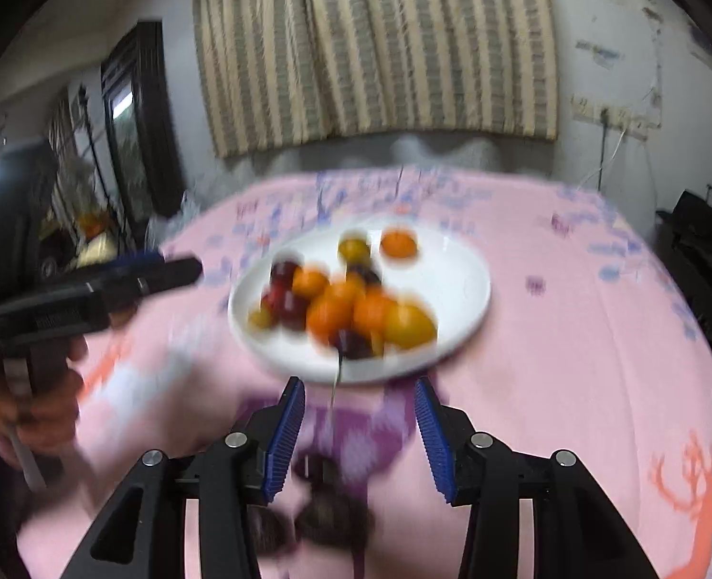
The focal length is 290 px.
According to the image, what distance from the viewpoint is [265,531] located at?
0.369 ft

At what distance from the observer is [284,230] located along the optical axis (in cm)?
47.5

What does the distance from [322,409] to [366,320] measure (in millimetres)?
74

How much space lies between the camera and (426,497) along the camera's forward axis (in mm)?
135

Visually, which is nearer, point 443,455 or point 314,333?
point 443,455

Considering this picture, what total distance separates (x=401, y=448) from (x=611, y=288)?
11.34 inches

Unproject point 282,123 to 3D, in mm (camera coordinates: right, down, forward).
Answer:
(-275, -626, 954)

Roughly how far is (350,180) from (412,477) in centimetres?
62.8

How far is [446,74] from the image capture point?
737mm

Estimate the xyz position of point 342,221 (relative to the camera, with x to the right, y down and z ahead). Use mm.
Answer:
(-22, -110, 467)

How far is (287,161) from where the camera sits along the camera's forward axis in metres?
1.196

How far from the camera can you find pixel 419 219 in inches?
17.05

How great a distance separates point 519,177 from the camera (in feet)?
2.952

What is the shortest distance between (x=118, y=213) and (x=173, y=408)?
7.105 feet

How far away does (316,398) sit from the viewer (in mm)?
203

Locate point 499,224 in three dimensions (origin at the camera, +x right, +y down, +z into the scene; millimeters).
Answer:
(216, -100, 401)

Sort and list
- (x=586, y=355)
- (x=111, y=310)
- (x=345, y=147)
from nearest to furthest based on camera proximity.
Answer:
(x=111, y=310)
(x=586, y=355)
(x=345, y=147)

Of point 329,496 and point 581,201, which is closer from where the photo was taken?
point 329,496

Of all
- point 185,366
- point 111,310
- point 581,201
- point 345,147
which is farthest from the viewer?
point 345,147

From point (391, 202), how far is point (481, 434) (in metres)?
0.469

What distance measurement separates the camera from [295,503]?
142 mm

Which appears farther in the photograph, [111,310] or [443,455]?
[111,310]

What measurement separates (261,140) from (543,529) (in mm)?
1355
